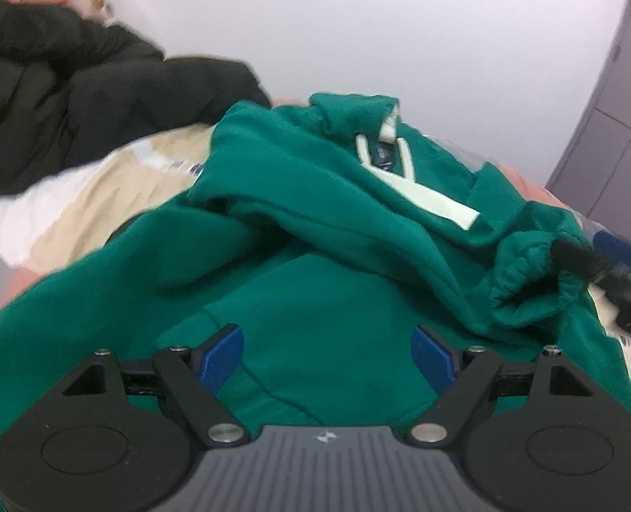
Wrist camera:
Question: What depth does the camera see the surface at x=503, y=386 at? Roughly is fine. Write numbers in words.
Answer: nine centimetres

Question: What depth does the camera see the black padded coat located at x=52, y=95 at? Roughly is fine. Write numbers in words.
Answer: twenty-nine centimetres

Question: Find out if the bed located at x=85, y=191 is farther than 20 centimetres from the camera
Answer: yep

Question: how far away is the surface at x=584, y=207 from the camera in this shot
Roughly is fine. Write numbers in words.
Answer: one hundred thirty centimetres

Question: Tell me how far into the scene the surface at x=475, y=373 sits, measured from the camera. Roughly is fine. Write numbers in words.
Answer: eight centimetres

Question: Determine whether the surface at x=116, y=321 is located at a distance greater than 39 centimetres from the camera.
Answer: nope

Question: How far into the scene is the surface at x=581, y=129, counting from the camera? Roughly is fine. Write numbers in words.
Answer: one hundred thirty-two centimetres

